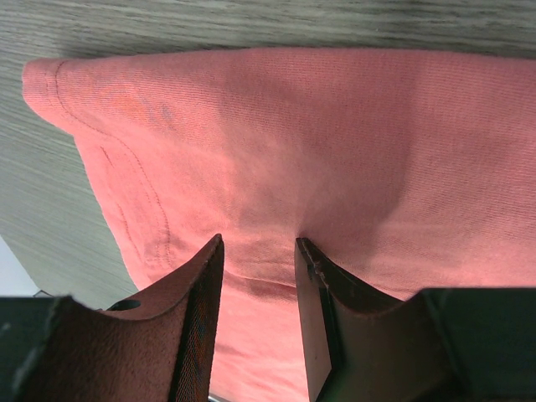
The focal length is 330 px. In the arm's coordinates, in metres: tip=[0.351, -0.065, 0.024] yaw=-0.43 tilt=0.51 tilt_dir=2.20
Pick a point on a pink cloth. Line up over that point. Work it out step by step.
Pink cloth: at (394, 157)
Going straight down, the gripper lands at: (265, 236)
Error right in the picture ~ 0.045 m
Error up in the picture ~ 0.057 m
Picture right, in the arm's axes = (cos(yaw), sin(yaw)) = (cos(-0.43), sin(-0.43)) = (0.909, -0.417)
Picture up, in the arm's axes = (-sin(yaw), cos(yaw)) = (0.417, 0.909)
Move = error right * picture right + error up * picture up = 0.045 * (0.909, -0.417) + 0.057 * (0.417, 0.909) = (0.065, 0.033) m
Goal = tip + move = (0.351, -0.065) + (0.065, 0.033) = (0.416, -0.032) m
Distance to move = sqrt(0.065**2 + 0.033**2) = 0.073 m
Lined up already (within 0.02 m)? 0.073 >= 0.02, so no
